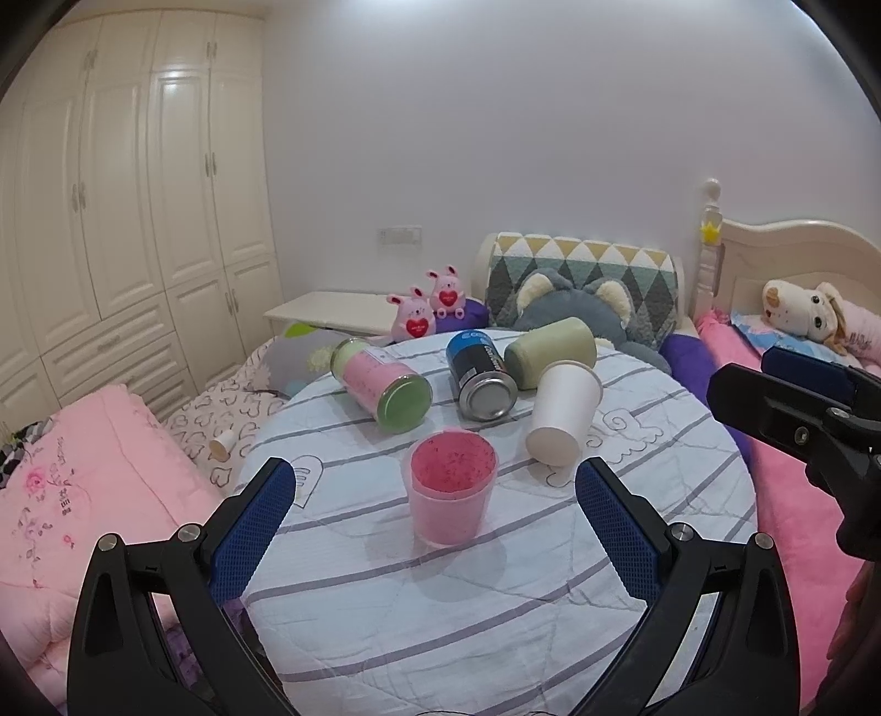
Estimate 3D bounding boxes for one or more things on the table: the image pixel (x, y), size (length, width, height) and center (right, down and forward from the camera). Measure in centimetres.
- pink plastic cup: [449, 476], [6.4, 6.4, 6.4], [0.9, 10.0, 24.3] cm

